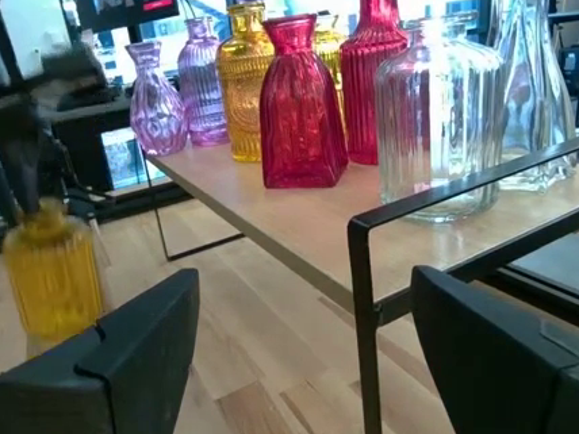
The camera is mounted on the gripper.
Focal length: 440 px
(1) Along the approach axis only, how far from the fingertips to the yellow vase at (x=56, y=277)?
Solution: Roughly 0.176 meters.
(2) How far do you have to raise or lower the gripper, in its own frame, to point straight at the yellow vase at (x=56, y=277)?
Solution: Down: 0.097 meters.
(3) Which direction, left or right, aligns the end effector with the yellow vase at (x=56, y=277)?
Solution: left
